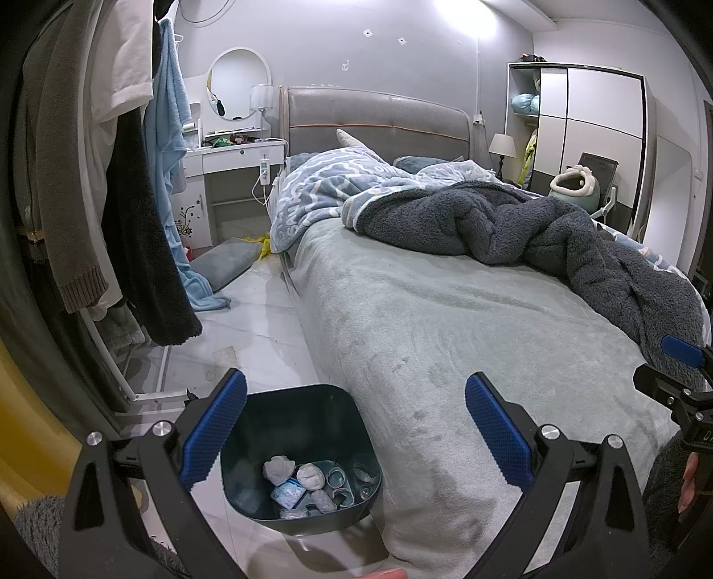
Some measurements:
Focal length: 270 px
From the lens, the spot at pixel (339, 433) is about 0.494 m away.
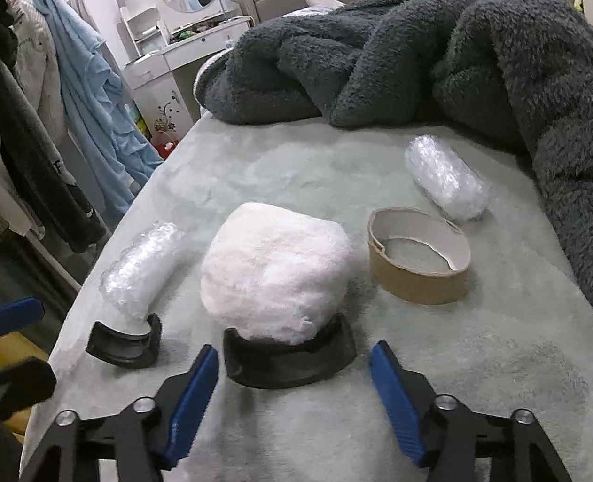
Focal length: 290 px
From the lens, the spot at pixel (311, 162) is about 0.239 m away.
